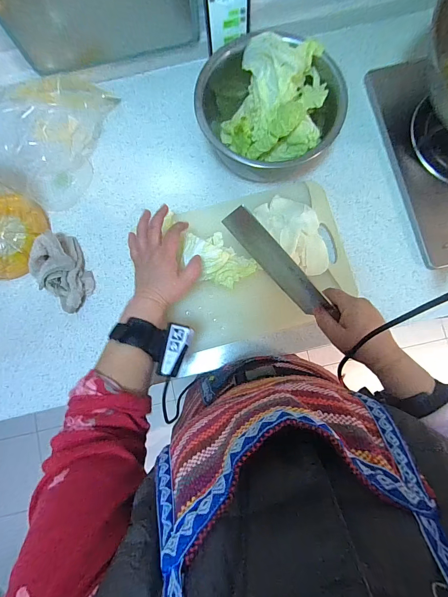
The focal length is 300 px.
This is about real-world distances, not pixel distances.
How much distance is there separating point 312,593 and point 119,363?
0.295 m

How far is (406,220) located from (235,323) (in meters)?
0.359

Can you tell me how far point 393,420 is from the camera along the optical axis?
0.818 ft

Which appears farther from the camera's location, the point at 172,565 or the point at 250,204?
the point at 250,204

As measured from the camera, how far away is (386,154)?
1.844 feet

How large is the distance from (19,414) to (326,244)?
598 millimetres

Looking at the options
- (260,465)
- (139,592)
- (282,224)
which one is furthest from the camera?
(282,224)

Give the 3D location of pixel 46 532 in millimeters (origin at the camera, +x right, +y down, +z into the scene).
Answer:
(-131, 173, 223)

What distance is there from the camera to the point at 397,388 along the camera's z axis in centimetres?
33.6

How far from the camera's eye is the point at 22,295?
1.745 ft

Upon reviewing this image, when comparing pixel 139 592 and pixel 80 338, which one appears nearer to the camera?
pixel 139 592

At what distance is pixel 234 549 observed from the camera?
17.2cm

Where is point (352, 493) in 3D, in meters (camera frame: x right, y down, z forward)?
(0.079, 0.120, 0.186)

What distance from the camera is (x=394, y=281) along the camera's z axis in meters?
0.528

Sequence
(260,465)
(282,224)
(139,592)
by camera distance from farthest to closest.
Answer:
(282,224) > (260,465) > (139,592)

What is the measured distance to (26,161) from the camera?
21.44 inches

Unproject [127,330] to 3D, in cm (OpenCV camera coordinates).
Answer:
(-11.9, 3.9, 37.4)

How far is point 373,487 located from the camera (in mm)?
186

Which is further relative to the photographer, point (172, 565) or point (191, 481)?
point (191, 481)

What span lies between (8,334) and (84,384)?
28.8 centimetres

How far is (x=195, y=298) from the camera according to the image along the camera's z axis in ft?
1.671

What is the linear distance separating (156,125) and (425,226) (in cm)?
72.9

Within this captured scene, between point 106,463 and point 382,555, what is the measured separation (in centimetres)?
22.5
